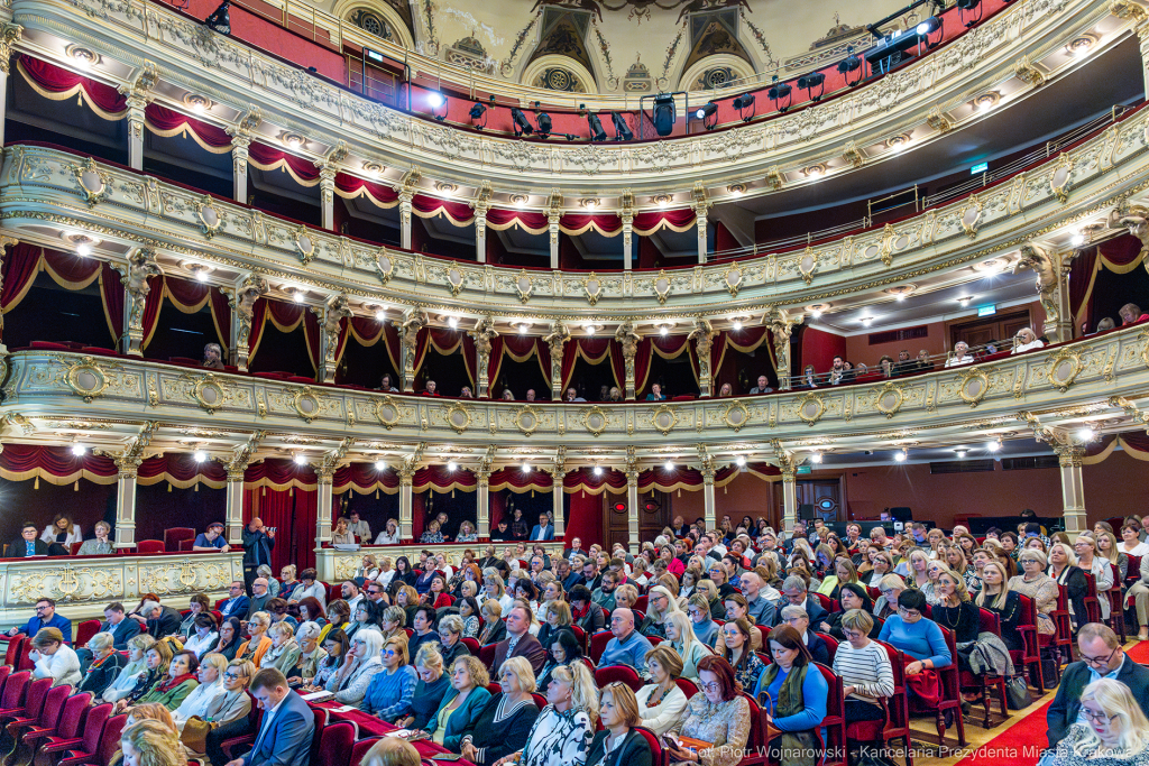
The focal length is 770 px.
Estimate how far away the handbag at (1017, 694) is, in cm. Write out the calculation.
Opposite edges: (1019, 675), (1019, 709)
Actual size ≈ 26.7 cm
Size in the image = 709 - 675 = 34 px
Depth = focal length · actual size / size in the image = 770 · 26.7 / 34 = 604.7 cm
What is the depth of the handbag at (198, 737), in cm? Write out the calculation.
Opposite edges: (202, 718), (190, 750)
Actual size ≈ 20.9 cm
Size in the image = √((202 - 190)² + (750 - 718)²) = 34 px
Depth = focal length · actual size / size in the image = 770 · 20.9 / 34 = 473.3 cm
